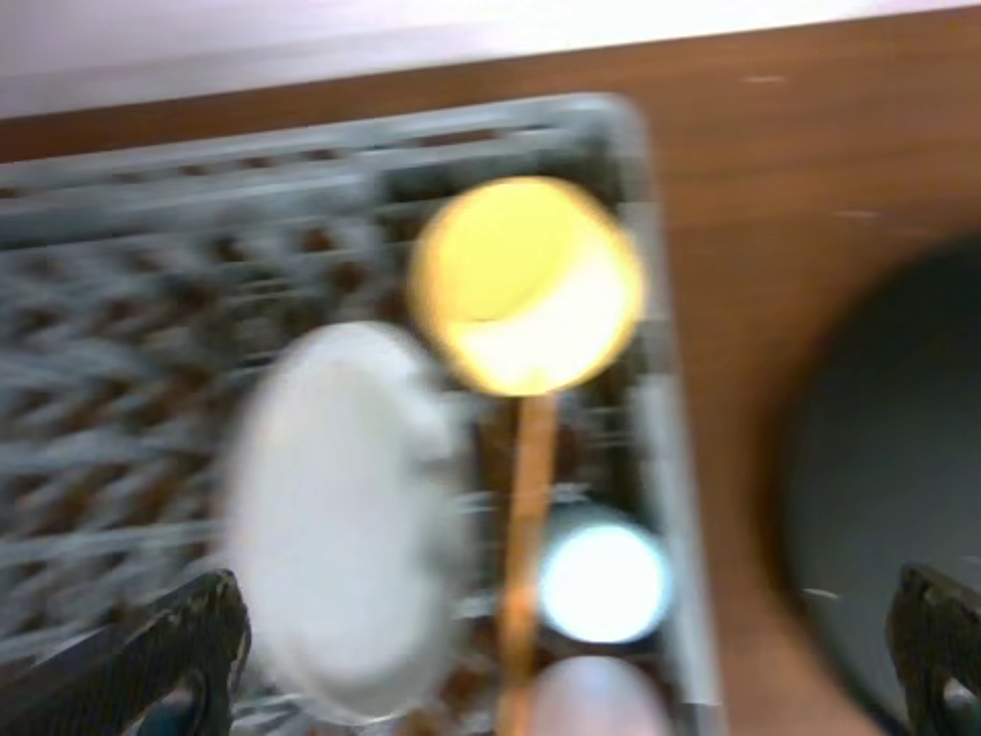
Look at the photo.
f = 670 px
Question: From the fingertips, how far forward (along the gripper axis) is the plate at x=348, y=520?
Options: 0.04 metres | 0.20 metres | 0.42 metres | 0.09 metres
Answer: 0.20 metres

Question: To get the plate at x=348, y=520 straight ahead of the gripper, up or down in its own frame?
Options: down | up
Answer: down

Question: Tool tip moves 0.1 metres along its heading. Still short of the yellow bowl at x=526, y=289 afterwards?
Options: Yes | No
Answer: Yes

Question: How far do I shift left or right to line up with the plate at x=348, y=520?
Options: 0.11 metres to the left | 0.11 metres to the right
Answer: 0.11 metres to the left

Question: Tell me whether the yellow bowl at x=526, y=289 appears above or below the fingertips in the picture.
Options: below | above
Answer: above

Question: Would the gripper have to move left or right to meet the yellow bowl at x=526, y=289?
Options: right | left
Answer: left

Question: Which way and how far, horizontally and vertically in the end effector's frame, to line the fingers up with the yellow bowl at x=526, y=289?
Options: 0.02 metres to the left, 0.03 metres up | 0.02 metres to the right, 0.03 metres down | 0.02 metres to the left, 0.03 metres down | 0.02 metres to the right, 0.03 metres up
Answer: 0.02 metres to the left, 0.03 metres down

